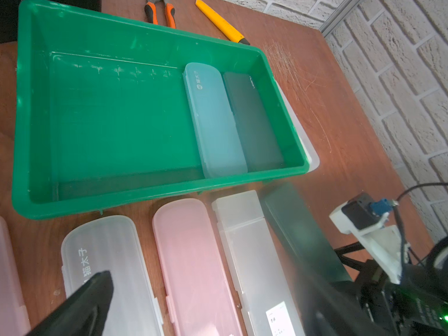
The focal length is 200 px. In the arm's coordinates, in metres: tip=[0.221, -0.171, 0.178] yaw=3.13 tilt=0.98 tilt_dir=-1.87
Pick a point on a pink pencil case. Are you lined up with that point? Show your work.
Pink pencil case: pixel (202, 312)
Where the gripper would land if lowered straight down: (150, 271)
Gap right in the image ≈ 0.062 m
Gap up in the image ≈ -0.040 m
Image right, in the arm's axes = (cos(yaw), sin(yaw)) = (cos(3.13), sin(3.13)) = (-1.000, 0.012)
Image up, in the arm's axes = (-sin(yaw), cos(yaw)) = (-0.012, -1.000)
Move = gap right × image right + gap up × image up = 0.062 × (-1.000, 0.012) + (-0.040) × (-0.012, -1.000) = (-0.062, 0.041) m
New position = tip + move = (0.221, -0.171) + (-0.062, 0.041) = (0.159, -0.130) m
Distance to move = √((-0.062)² + 0.041²) = 0.074 m
Lined up (within 0.02 m)? 0.074 ≥ 0.02, so no
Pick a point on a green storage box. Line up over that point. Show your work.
Green storage box: pixel (107, 146)
Where the gripper would land if lowered straight down: (150, 271)
Gap right in the image ≈ -0.074 m
Gap up in the image ≈ 0.139 m
Image right, in the arm's axes = (cos(yaw), sin(yaw)) = (cos(3.13), sin(3.13)) = (-1.000, 0.012)
Image up, in the arm's axes = (-sin(yaw), cos(yaw)) = (-0.012, -1.000)
Move = gap right × image right + gap up × image up = -0.074 × (-1.000, 0.012) + 0.139 × (-0.012, -1.000) = (0.072, -0.140) m
New position = tip + move = (0.221, -0.171) + (0.072, -0.140) = (0.293, -0.311) m
Distance to move = √(0.072² + (-0.140)²) = 0.157 m
Lined up before moving (within 0.02 m)? 0.157 ≥ 0.02, so no
